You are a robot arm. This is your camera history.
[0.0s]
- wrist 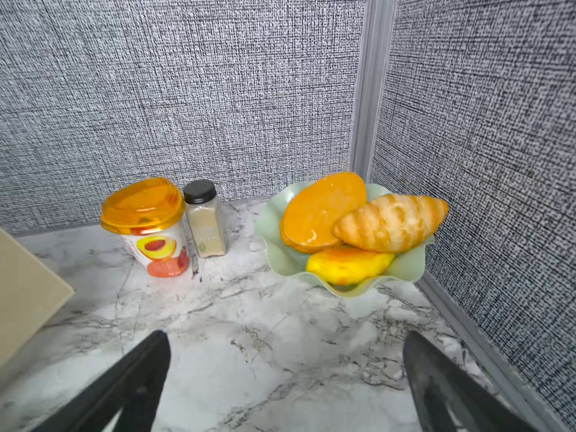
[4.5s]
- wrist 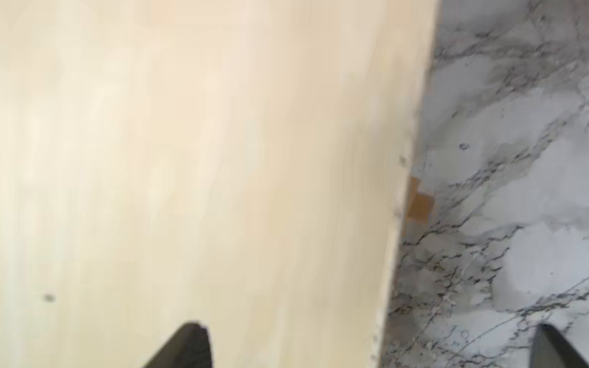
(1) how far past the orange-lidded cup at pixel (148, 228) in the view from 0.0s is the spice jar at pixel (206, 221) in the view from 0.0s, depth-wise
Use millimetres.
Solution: Approximately 57 mm.
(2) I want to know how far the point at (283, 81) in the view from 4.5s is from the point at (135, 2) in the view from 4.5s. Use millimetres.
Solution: Approximately 47 mm.
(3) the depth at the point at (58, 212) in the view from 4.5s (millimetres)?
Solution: Approximately 172 mm.
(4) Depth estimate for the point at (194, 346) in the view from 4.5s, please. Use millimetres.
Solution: Approximately 97 mm.
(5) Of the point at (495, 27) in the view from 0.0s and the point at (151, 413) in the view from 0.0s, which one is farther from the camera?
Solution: The point at (495, 27) in the view from 0.0s.
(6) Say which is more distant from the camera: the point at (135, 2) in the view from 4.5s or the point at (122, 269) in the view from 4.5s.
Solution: The point at (122, 269) in the view from 4.5s.
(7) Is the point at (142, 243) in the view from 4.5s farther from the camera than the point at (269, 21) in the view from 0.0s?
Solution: No.
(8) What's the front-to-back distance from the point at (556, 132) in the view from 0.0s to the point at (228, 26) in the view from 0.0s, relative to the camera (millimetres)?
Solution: Approximately 127 mm.
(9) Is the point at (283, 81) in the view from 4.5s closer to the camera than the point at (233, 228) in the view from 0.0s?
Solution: Yes.
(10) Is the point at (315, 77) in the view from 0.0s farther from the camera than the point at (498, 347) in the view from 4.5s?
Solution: Yes.
